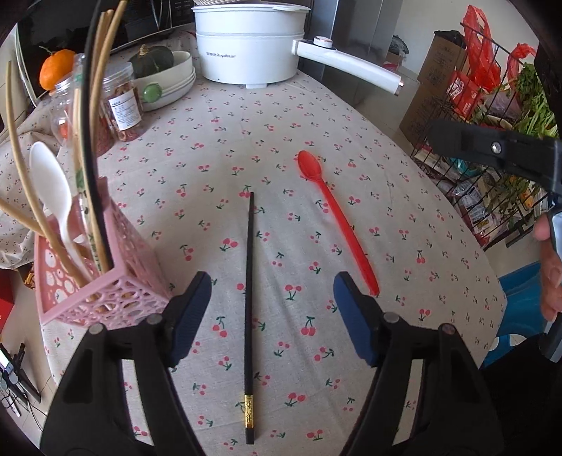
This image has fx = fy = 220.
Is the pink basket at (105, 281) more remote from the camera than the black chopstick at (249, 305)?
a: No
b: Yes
a
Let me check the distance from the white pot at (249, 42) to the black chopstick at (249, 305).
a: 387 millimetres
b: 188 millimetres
a
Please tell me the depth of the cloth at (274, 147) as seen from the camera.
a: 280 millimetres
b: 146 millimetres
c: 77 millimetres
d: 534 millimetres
a
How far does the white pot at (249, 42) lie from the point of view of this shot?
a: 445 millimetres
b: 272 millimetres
b
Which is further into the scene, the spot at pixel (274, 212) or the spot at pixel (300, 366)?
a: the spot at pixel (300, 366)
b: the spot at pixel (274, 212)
b
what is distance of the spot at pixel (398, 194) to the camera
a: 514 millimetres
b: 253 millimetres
b
